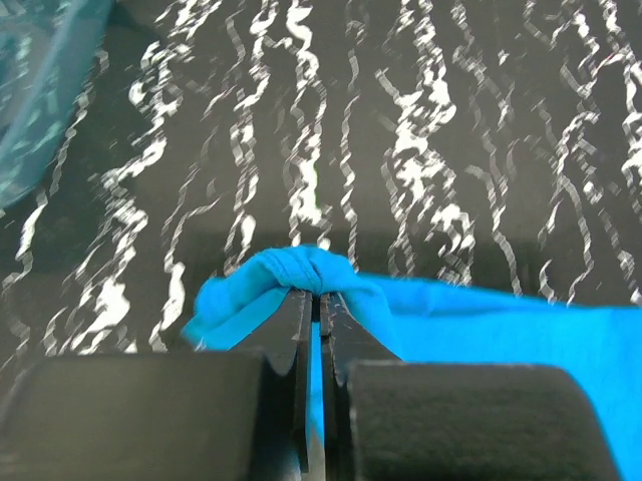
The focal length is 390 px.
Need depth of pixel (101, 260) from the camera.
34 cm
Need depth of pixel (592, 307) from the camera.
32 cm
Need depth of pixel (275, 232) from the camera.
35 cm
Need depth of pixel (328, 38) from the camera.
42 cm
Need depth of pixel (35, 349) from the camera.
31 cm
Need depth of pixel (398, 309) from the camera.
31 cm
